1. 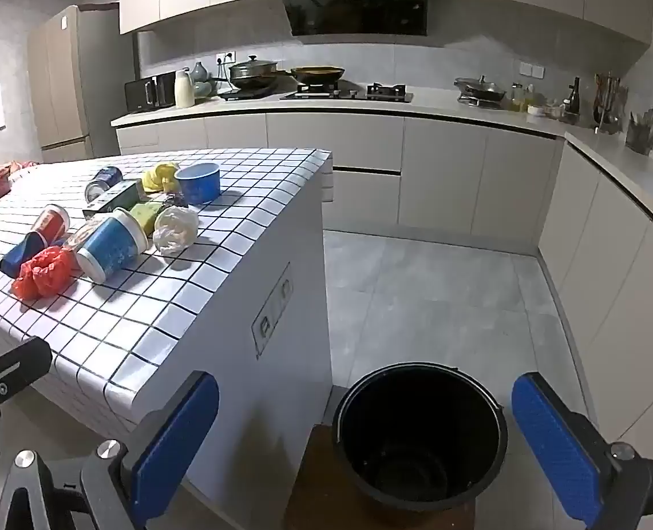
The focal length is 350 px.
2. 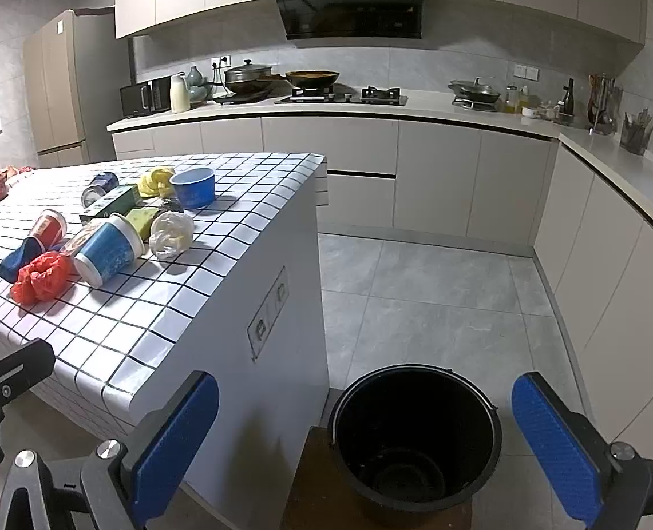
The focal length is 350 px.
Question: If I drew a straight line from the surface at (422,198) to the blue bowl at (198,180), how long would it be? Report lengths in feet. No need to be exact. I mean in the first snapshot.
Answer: 5

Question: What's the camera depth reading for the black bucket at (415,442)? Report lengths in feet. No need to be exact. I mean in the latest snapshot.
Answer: 2

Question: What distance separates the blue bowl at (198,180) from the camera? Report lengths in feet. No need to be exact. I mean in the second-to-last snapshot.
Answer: 2

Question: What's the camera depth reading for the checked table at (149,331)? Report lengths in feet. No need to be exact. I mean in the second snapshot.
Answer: 1

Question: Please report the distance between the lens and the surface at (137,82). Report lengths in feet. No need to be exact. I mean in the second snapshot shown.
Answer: 8

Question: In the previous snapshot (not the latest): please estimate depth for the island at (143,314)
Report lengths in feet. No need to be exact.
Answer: 1

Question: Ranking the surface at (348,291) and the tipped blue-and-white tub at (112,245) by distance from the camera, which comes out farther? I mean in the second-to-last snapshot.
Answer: surface at (348,291)

